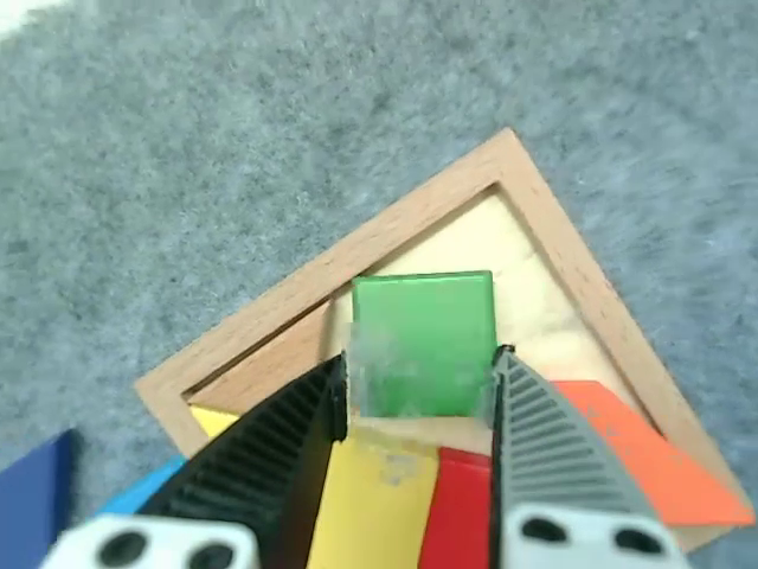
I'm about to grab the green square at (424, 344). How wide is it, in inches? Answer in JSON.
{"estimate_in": 1.4}
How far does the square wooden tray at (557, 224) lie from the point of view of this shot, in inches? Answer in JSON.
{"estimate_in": 5.2}
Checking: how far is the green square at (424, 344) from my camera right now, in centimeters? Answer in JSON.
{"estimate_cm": 12.3}
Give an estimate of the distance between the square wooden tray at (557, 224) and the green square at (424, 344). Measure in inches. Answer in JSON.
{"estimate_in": 1.8}
